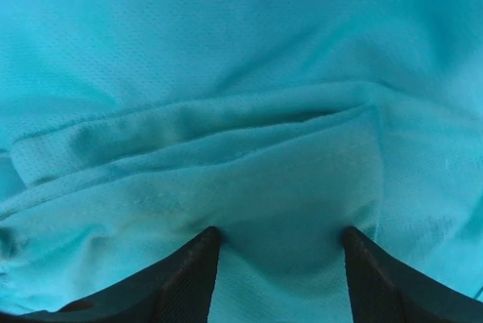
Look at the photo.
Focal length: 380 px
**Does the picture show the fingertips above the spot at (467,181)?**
No.

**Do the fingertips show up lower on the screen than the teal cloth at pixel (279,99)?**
Yes.

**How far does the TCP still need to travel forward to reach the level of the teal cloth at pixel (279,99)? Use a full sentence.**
The approach depth from the fingertips to the teal cloth at pixel (279,99) is about 23 mm.

